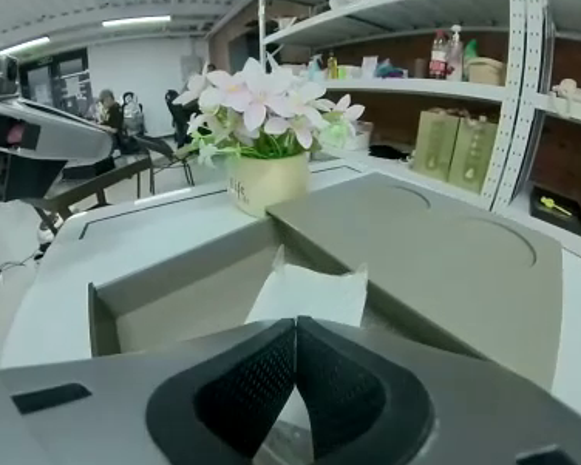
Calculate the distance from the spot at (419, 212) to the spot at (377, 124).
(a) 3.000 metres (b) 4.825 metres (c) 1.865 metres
(c)
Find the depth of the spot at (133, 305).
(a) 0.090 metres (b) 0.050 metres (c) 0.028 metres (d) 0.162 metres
(d)
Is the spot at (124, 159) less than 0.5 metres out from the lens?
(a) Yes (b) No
(b)
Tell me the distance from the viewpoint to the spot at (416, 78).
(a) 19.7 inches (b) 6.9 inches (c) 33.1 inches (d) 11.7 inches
(c)
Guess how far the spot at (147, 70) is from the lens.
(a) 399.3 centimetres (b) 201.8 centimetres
(a)
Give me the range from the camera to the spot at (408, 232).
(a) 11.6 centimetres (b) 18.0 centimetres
(b)
